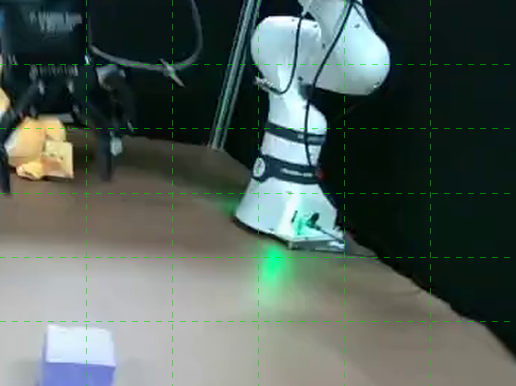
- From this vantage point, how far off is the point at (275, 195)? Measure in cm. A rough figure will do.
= 107
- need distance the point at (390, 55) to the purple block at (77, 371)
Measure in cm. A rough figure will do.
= 89
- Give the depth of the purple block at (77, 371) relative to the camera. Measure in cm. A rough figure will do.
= 46
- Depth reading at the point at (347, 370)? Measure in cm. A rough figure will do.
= 69
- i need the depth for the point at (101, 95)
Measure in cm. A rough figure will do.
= 60
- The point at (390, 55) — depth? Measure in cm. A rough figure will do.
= 114
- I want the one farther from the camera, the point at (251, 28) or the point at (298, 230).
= point at (251, 28)
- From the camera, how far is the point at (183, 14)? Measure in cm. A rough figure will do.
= 158
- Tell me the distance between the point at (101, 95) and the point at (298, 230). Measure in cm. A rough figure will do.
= 56
